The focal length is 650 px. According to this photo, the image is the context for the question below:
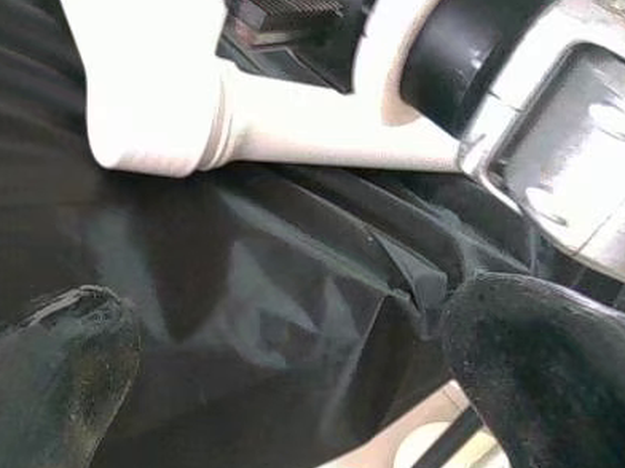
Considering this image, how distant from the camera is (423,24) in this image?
14.4cm

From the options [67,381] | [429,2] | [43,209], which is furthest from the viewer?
[43,209]

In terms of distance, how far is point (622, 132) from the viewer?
0.136 metres

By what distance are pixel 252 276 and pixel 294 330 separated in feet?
0.078

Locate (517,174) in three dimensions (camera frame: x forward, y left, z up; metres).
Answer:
(0.148, -0.044, 0.013)

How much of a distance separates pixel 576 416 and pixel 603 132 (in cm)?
8.2

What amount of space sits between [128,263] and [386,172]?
0.528 ft

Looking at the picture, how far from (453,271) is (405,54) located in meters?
0.153

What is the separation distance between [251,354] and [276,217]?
0.068m

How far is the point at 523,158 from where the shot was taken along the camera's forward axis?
0.481 feet

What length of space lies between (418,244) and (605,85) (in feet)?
0.514

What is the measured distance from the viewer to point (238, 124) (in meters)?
0.252

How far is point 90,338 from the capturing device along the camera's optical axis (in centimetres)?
7.8

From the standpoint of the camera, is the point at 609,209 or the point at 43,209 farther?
the point at 43,209

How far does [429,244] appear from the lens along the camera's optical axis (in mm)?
290

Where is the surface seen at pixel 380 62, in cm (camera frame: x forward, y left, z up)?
(14.8, -1.4, 3.8)

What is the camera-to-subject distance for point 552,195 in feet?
0.478

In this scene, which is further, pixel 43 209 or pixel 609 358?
pixel 43 209

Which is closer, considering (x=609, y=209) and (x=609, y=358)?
(x=609, y=358)

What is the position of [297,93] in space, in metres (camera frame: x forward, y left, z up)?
(0.268, 0.007, 0.057)

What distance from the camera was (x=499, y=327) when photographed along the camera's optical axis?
0.089 metres

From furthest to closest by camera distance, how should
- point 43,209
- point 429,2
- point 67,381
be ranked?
1. point 43,209
2. point 429,2
3. point 67,381

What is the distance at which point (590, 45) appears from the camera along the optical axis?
0.444 ft
